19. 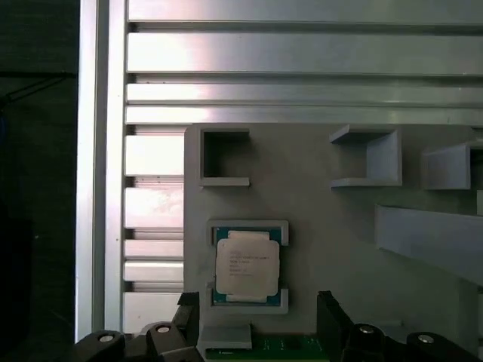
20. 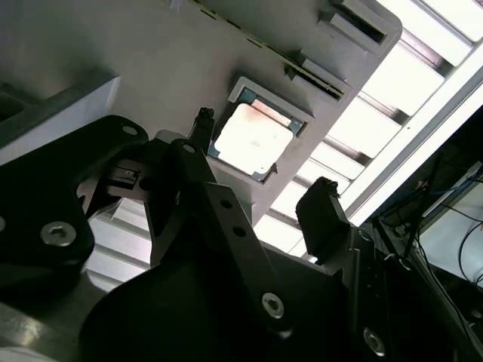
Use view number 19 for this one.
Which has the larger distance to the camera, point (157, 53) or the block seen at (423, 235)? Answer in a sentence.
Point (157, 53) is farther.
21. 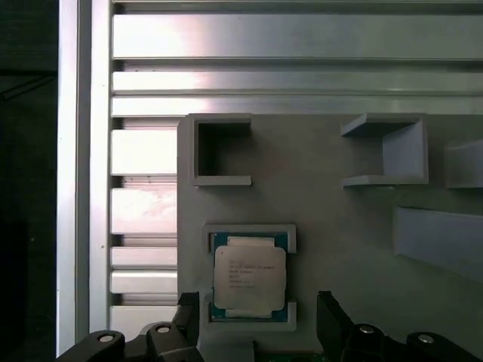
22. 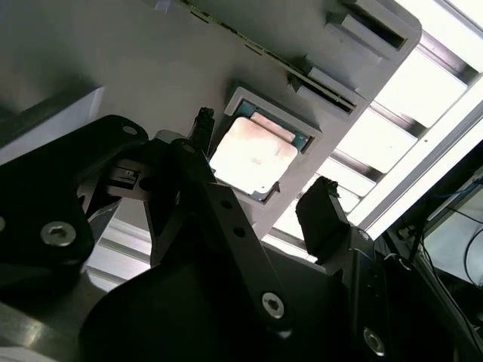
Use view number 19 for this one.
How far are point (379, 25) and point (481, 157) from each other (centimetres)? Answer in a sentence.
I get 12.2 centimeters.
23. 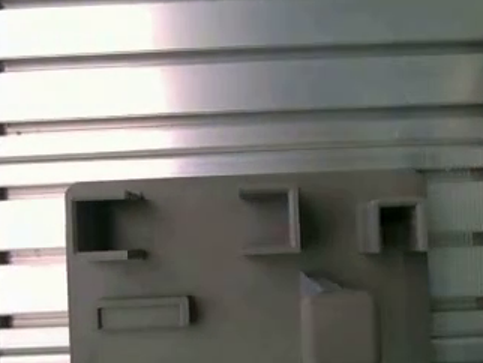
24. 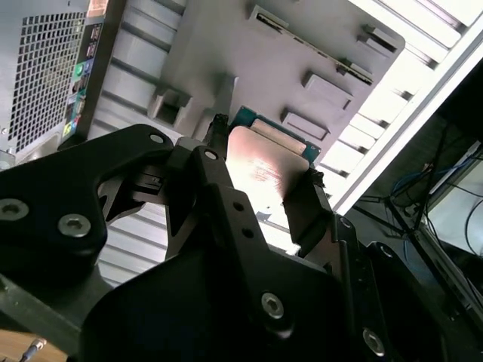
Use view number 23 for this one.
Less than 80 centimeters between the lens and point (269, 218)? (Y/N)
Y
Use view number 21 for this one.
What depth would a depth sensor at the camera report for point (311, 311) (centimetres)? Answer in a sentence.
It's roughly 19.5 centimeters from the lens.
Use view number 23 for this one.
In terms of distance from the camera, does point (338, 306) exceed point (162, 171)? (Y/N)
N
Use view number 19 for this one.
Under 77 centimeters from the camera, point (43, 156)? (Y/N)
N
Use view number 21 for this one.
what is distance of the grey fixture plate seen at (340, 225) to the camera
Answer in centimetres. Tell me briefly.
19.6 centimeters or so.
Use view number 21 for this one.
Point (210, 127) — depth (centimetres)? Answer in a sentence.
The depth is 17.0 centimeters.
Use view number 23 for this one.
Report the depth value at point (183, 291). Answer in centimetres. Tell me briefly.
Looks like 35.8 centimeters.
